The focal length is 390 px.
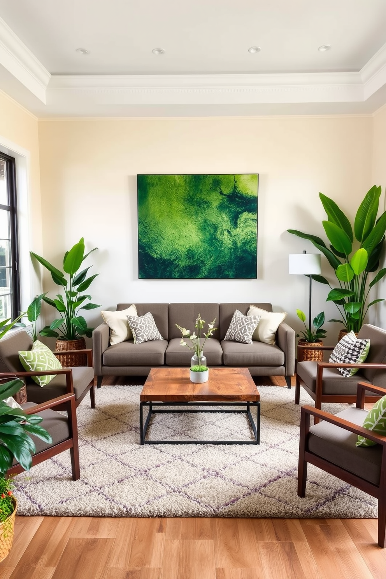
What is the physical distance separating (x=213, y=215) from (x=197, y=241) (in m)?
0.38

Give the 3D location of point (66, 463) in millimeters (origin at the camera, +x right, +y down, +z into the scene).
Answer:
(-856, 1177, 2648)

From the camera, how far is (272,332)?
170 inches

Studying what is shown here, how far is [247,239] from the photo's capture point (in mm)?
4840

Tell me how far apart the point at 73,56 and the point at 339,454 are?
4.13 meters

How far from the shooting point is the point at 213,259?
191 inches

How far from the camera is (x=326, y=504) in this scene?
7.29ft

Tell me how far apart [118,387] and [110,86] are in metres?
3.28

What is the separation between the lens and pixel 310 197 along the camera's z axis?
4.84 metres

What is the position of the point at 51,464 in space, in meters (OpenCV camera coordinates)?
(-0.95, 1.17, 2.62)

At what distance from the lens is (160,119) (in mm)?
4754

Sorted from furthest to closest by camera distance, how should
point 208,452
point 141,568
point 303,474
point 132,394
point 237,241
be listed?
point 237,241
point 132,394
point 208,452
point 303,474
point 141,568

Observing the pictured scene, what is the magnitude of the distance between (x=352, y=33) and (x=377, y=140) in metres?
1.51

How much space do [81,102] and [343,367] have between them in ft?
12.6

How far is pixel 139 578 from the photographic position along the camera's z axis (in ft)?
5.70

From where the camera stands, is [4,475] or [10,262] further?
[10,262]

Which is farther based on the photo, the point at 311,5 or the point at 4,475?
the point at 311,5

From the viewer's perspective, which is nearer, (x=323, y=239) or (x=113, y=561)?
(x=113, y=561)

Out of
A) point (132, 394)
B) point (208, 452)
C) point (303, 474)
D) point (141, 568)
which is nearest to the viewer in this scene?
point (141, 568)

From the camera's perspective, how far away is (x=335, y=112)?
4.64 m

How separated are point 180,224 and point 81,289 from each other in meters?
1.43

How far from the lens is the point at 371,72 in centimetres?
395

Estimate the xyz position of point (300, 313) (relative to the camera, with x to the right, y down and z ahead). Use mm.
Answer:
(1257, 283, 4551)
